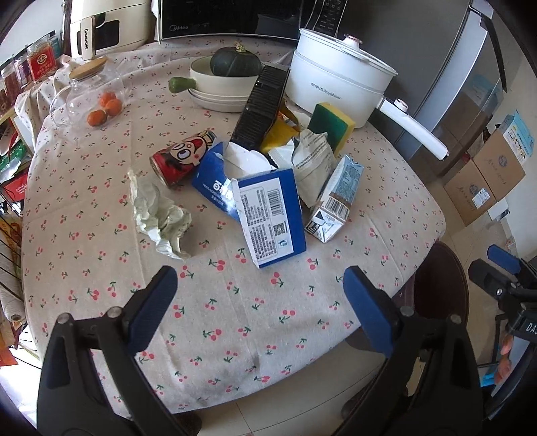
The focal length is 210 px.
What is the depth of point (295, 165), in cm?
22.3
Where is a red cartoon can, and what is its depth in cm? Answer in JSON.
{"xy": [183, 158], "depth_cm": 22.4}
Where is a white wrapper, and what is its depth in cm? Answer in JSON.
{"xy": [312, 161], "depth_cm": 22.5}
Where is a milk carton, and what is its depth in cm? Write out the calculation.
Location: (336, 201)
Opposite edges: (321, 191), (350, 207)
Apparent size = √((350 - 321)² + (207 - 191)²) = 33 px
Real size ≈ 3.6 cm
Distance = focal length × real size / apparent size = 210 × 3.6 / 33 = 22.9 cm
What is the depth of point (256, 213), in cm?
18.9
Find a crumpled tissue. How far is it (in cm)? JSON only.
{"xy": [158, 215], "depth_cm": 18.7}
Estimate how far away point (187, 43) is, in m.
0.352
